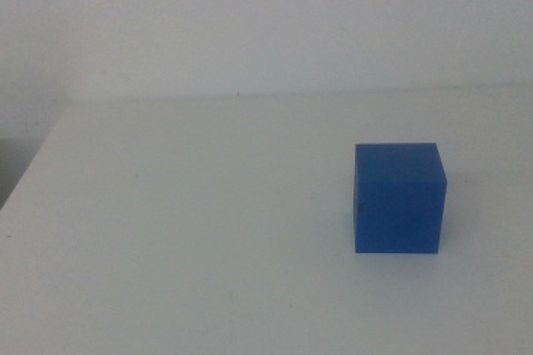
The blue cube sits 14.0 inches from the camera.
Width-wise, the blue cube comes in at 1.9 inches.
